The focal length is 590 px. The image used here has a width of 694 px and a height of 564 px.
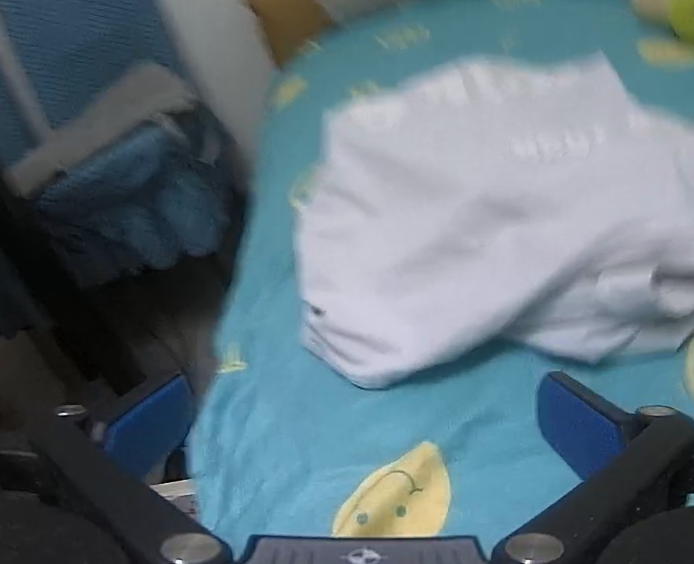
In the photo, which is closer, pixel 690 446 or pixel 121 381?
pixel 690 446

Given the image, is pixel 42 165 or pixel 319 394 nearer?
pixel 319 394

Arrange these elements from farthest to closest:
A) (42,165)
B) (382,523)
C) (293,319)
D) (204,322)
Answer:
1. (204,322)
2. (42,165)
3. (293,319)
4. (382,523)

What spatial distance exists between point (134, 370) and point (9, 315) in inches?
15.70

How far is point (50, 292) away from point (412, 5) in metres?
0.782

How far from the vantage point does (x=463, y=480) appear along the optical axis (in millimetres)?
275

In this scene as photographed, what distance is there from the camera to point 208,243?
1.016 metres

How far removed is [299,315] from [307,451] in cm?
12.4

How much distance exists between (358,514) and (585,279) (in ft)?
0.544

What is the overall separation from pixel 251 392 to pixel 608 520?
33.9 cm

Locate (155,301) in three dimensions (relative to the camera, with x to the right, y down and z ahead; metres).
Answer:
(-0.419, 0.047, 1.239)

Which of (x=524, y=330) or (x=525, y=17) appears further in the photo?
(x=525, y=17)

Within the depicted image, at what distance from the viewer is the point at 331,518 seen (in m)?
0.285

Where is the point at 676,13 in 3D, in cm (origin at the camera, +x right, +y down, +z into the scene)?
(37.5, -30.0, 54.0)

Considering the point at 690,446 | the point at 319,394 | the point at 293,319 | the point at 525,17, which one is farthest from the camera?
the point at 525,17

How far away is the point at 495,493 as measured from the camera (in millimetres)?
263

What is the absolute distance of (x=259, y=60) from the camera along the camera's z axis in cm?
124.1

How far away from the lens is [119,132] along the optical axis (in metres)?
0.934

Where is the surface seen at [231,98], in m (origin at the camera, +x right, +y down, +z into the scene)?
(-0.269, -0.421, 1.294)

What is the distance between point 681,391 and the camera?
258mm

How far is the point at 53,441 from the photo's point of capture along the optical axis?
87 millimetres

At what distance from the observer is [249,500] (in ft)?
1.037

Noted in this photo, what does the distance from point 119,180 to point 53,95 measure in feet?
1.574
